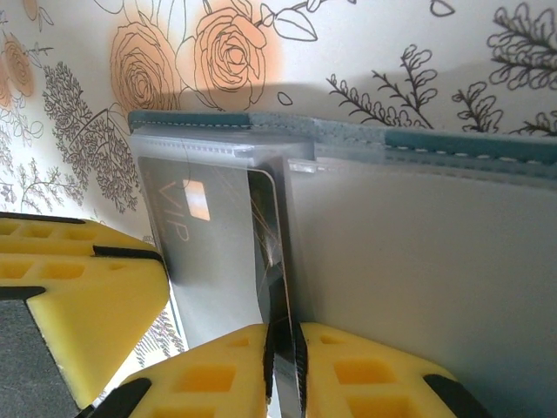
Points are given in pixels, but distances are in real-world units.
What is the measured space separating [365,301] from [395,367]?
0.046 feet

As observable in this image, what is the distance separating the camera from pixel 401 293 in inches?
2.68

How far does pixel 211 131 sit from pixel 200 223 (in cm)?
2.5

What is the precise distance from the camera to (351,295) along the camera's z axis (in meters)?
0.076

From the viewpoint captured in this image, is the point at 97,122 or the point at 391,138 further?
the point at 97,122

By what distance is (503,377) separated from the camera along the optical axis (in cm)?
6.1

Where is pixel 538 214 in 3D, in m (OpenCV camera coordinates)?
(0.039, 0.001, 0.051)

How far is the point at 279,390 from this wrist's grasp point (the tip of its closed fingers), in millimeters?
20

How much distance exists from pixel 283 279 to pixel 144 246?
0.060m

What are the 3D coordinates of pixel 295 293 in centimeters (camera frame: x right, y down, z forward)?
(0.4, 2.1, 8.5)

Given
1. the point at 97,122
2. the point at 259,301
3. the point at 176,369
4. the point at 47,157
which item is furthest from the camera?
the point at 47,157

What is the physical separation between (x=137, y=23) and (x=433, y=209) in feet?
0.340

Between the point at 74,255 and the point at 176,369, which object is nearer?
the point at 176,369

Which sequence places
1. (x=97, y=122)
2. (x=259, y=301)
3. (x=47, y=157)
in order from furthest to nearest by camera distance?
1. (x=47, y=157)
2. (x=97, y=122)
3. (x=259, y=301)

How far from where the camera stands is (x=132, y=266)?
10.3cm

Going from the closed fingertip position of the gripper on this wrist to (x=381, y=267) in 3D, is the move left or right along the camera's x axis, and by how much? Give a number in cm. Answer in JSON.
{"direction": "right", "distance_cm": 1.9}

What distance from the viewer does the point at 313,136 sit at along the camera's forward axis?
78mm

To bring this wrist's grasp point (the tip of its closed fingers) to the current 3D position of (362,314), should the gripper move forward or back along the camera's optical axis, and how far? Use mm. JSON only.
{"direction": "back", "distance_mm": 17}

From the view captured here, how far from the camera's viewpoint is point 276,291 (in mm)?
86

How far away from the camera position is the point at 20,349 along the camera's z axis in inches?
3.10

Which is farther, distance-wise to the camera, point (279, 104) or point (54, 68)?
point (54, 68)

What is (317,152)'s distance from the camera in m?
0.072

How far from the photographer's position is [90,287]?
88 mm

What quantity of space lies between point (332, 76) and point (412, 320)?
54 mm

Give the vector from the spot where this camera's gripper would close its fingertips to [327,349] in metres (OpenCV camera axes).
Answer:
(0.009, -0.005, -0.020)

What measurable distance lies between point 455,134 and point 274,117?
0.043 m

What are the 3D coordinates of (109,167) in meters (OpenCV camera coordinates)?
(-0.076, -0.018, 0.150)
